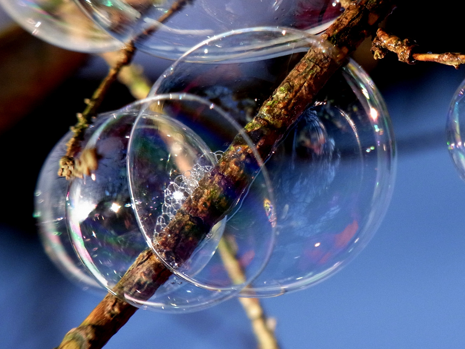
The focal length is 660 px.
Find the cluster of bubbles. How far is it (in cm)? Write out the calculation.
Location: (188, 151)
Edge pixels: (44, 235), (390, 130)
Span in the image = √((390 − 44)² + (235 − 130)²) = 362 px
Actual span ≈ 7.7 cm
Distance from the camera = focal length × actual span / span in the image = 660 × 7.7 / 362 = 14.0 cm
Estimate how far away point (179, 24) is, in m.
0.149
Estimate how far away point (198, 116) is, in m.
0.129
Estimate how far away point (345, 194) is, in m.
0.149
